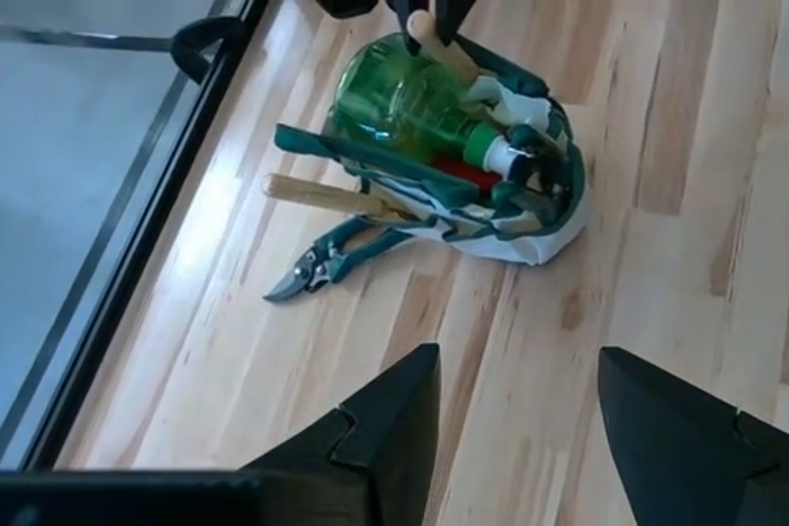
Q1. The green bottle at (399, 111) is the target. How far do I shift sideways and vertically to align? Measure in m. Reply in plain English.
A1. To line the gripper up with the green bottle at (399, 111), it should move 0.060 m to the left and 0.049 m up.

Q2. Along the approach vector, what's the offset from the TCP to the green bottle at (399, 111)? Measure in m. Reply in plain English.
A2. The green bottle at (399, 111) lies ahead of the gripper tips, along the gripper axis, by 0.268 m.

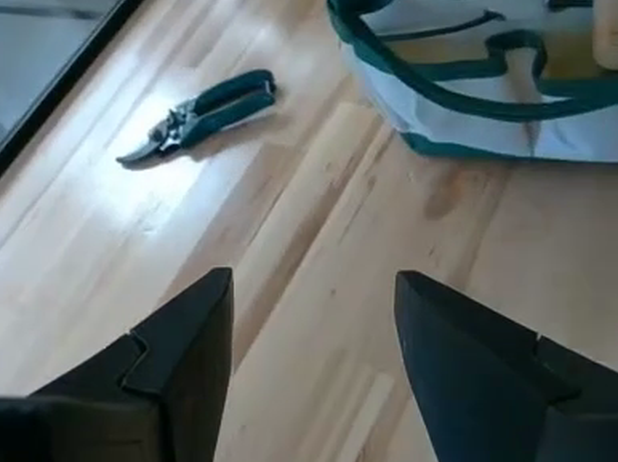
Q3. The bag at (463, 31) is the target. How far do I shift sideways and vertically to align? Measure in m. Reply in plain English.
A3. To line the gripper up with the bag at (463, 31), it should move 0.076 m to the right and 0.050 m up.

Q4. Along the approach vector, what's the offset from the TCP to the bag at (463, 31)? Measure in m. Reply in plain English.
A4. The bag at (463, 31) lies ahead of the gripper tips, along the gripper axis, by 0.140 m.

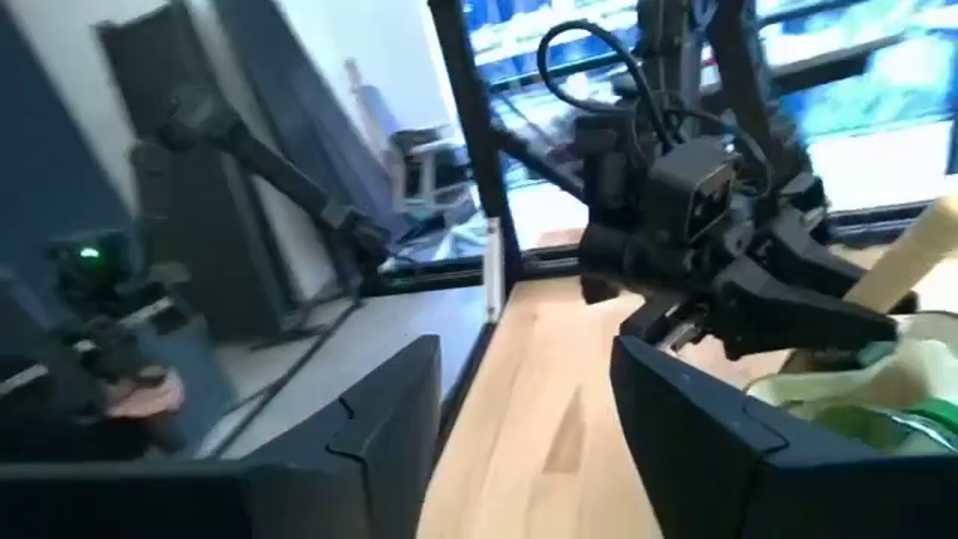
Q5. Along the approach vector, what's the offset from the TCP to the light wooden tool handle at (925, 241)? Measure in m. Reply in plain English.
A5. The light wooden tool handle at (925, 241) lies ahead of the gripper tips, along the gripper axis, by 0.090 m.

